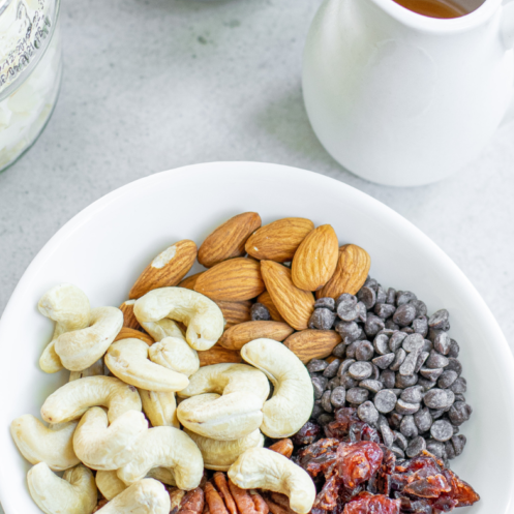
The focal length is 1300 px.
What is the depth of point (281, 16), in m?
0.49
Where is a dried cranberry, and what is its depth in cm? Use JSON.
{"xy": [358, 462], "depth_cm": 37.8}
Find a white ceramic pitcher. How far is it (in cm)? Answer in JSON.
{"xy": [427, 61], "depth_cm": 38.5}
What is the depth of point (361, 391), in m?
0.40
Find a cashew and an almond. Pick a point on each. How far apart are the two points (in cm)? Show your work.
Cashew: at (90, 398), depth ≈ 39.1 cm
Almond: at (254, 333), depth ≈ 40.6 cm
Difference across the image ≈ 5.3 cm
Depth difference = 40.6 - 39.1 = 1.5 cm
Total distance = √(difference across the image² + depth difference²) = √(5.3² + 1.5²) = 5.5 cm
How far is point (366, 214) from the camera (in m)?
0.41
